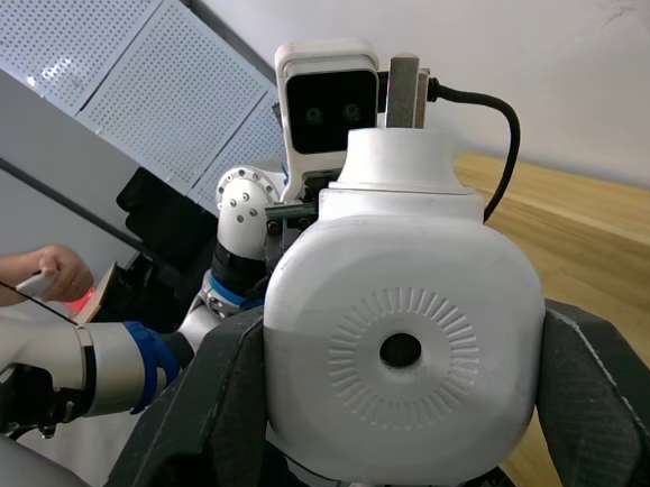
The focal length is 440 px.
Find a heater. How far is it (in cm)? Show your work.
Position in the image: (404, 337)
Endpoints: (404, 129), (404, 483)
Size in pixels = 483 - 129 = 354 px
Real size ≈ 7.6 cm
Depth = focal length × real size / size in pixels = 440 × 7.6 / 354 = 9.4 cm
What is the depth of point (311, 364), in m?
0.088
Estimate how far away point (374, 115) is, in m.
0.213
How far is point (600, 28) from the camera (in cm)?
30.5
